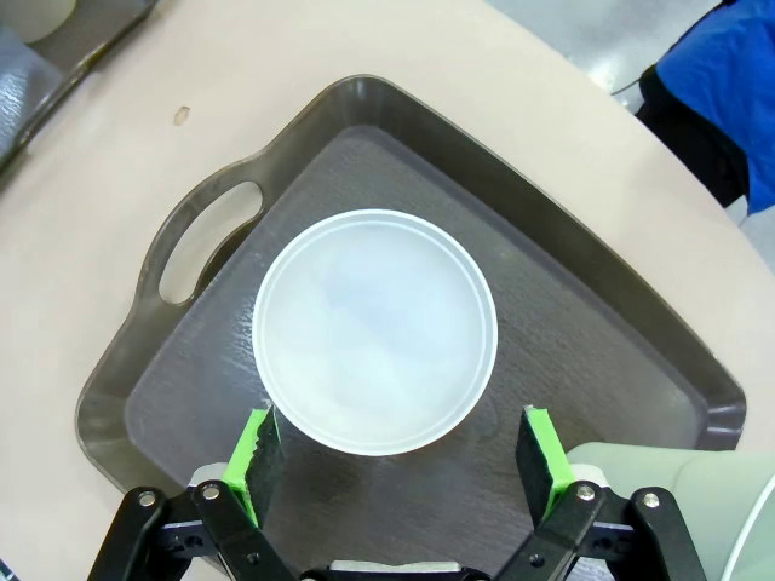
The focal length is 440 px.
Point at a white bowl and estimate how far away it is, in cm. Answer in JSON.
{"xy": [377, 331], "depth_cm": 24.2}
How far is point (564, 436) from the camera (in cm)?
25.7
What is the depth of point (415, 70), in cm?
29.1
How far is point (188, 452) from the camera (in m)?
0.23
